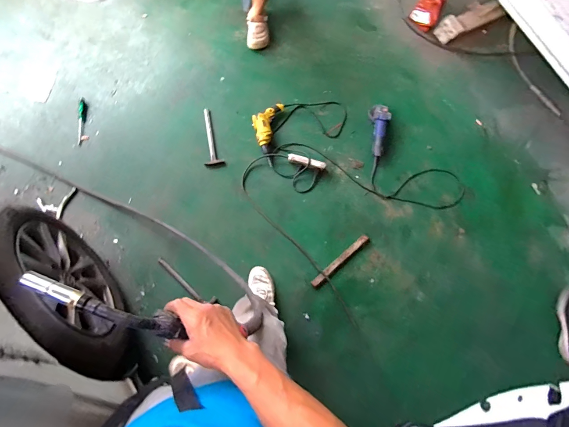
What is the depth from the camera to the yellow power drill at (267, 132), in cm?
146.7
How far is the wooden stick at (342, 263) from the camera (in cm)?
128.2
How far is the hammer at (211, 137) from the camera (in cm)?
147.5
